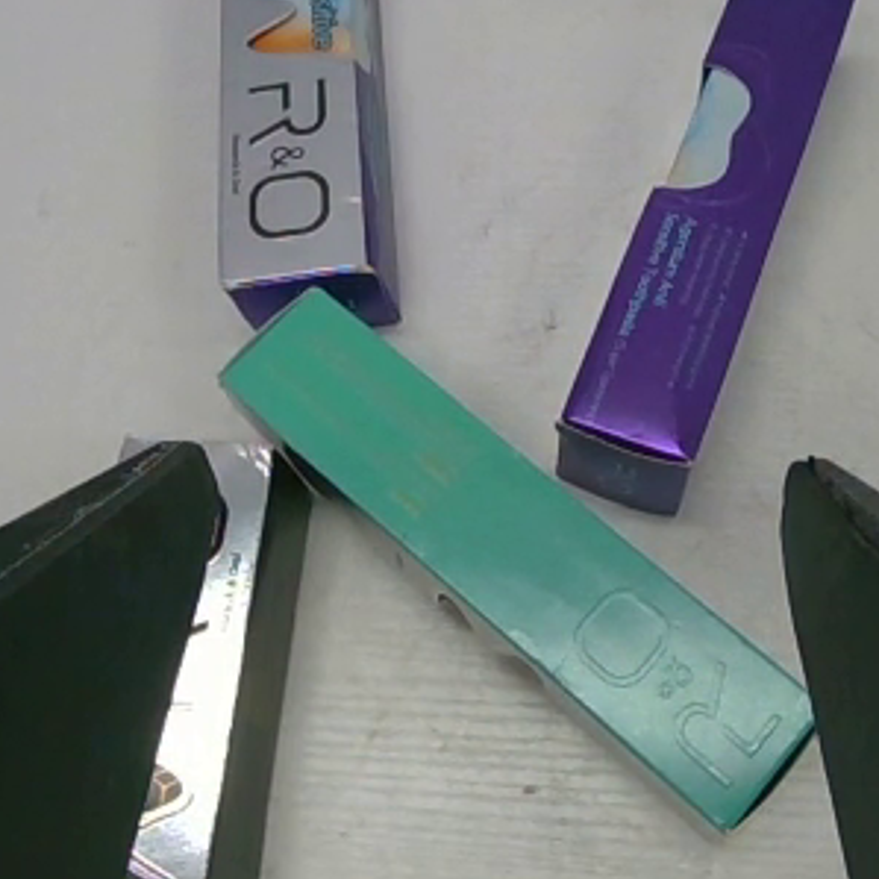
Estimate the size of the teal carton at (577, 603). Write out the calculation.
Real size ~ 18.5 cm
Edge pixels: (260, 332), (780, 777)
Size in the image = sqrt((780 - 260)**2 + (777 - 332)**2) = 684 px
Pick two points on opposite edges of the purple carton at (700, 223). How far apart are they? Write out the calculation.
Real size ~ 3.9 cm
Edge pixels: (645, 203), (769, 248)
Size in the image = sqrt((769 - 645)**2 + (248 - 203)**2) = 132 px
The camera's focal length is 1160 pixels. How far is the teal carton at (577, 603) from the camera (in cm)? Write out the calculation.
Depth = focal length * real size / size in the image = 1160 * 18.5 / 684 = 31.4 cm
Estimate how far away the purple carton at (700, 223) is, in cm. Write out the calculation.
Depth = focal length * real size / size in the image = 1160 * 3.9 / 132 = 34.3 cm
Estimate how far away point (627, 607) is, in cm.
29.5
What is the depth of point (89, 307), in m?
0.40
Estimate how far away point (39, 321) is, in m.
0.40
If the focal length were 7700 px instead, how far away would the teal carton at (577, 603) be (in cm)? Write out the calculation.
Depth = focal length * real size / size in the image = 7700 * 18.5 / 684 = 208.3 cm
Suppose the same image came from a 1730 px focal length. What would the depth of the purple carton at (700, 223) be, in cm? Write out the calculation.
Depth = focal length * real size / size in the image = 1730 * 3.9 / 132 = 51.1 cm
